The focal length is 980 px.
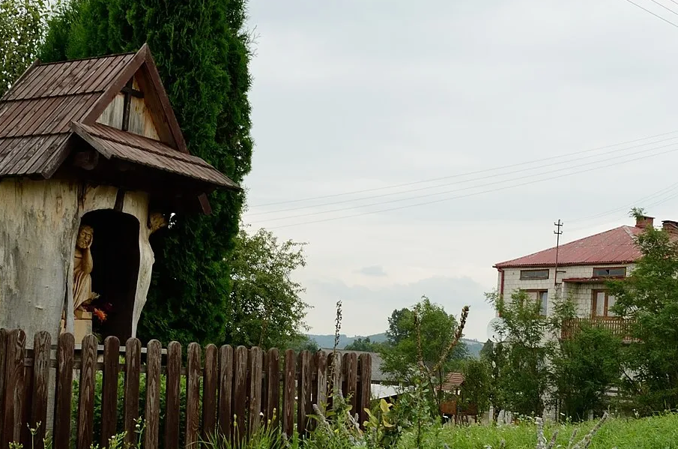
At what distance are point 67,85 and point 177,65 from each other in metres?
2.43

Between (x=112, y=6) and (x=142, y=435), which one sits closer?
(x=142, y=435)

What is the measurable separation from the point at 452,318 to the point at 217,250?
57432mm

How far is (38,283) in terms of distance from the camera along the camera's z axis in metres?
8.36

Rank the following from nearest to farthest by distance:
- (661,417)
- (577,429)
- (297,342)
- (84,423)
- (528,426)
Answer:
(84,423)
(577,429)
(528,426)
(661,417)
(297,342)

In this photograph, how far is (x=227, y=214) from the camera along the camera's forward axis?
11.9m

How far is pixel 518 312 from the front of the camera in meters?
45.0

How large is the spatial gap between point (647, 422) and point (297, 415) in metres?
8.01

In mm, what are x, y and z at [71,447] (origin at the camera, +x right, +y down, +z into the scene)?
(-1852, 1546, 6624)

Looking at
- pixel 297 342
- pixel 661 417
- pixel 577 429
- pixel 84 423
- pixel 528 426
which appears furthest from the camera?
pixel 297 342

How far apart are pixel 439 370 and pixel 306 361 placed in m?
1.19

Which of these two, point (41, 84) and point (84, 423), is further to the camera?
point (41, 84)

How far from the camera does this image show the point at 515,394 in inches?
1712

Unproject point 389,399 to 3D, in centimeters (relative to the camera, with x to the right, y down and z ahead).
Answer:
(46, 159, 875)

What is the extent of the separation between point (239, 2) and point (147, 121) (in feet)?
11.7

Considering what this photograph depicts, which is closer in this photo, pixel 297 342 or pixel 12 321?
pixel 12 321

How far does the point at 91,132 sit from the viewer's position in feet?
27.3

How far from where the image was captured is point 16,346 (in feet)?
21.6

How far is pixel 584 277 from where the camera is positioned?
52.3m

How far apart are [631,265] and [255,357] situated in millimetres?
39615

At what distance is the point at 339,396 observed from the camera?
325 inches

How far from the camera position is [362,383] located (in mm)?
8859

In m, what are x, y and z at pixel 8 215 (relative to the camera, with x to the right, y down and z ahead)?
(-2.90, -0.07, 8.51)
